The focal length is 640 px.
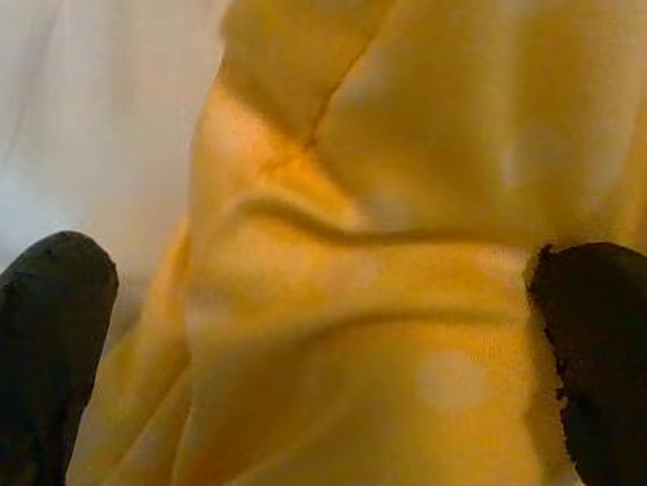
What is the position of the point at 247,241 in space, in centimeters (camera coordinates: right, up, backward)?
(-1.2, 0.0, -10.2)

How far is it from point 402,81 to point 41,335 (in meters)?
0.059

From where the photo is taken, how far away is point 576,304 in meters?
0.094

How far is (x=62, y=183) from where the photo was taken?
124 mm

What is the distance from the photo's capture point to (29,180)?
0.121 m

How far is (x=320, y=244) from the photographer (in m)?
0.102

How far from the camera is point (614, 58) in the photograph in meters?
0.087

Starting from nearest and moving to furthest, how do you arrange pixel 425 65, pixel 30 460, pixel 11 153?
1. pixel 30 460
2. pixel 425 65
3. pixel 11 153

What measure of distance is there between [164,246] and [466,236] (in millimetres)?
64

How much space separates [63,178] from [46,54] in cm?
2.5

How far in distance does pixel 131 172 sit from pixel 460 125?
0.070m

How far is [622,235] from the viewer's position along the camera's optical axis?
0.102 m

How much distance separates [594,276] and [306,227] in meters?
0.042

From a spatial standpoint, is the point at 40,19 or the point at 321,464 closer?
the point at 321,464

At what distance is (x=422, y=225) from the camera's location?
101 mm

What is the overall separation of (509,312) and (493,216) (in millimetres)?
15

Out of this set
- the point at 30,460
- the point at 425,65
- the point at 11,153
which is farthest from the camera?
the point at 11,153

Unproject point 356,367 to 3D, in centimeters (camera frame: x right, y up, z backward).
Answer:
(0.5, -1.9, -9.9)

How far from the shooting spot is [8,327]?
0.230 ft

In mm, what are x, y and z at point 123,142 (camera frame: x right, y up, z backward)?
(-41, 21, -127)

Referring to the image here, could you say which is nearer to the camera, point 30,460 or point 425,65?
point 30,460

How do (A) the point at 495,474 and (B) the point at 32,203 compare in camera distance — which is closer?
(A) the point at 495,474

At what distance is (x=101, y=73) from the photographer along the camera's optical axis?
126 mm
